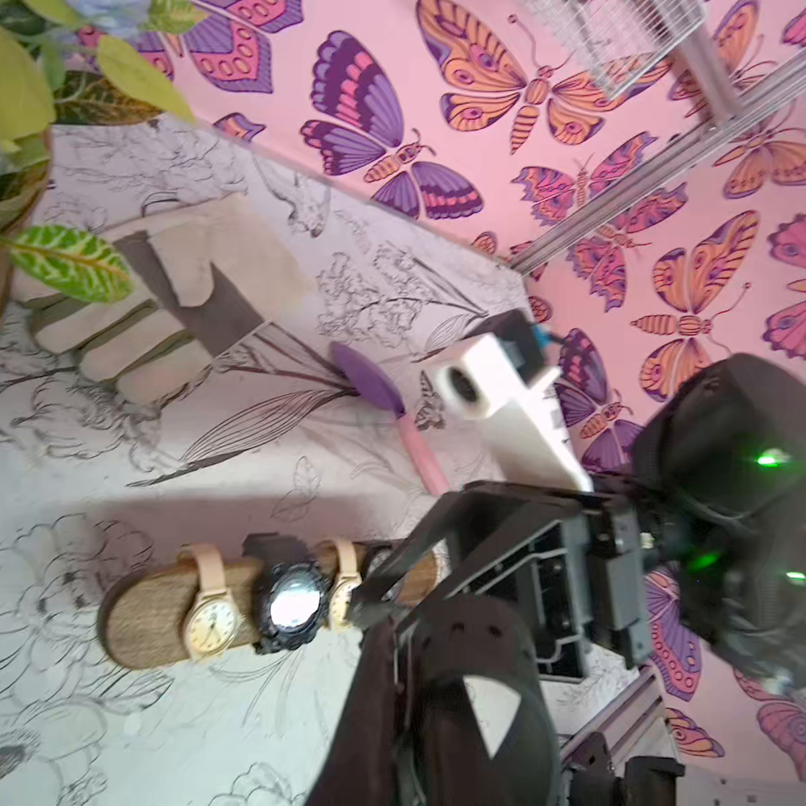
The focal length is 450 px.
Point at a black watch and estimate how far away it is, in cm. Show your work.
Position in the image: (290, 589)
Opposite edges: (253, 595), (328, 585)
Apparent size = sqrt((328 - 253)^2 + (595 - 585)^2) = 76 px
Physical size: about 4.9 cm
Depth = focal length * physical size / apparent size = 450 * 4.9 / 76 = 29.0 cm
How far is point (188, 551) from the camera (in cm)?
29.2
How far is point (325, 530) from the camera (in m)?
0.44
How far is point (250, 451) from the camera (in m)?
0.42
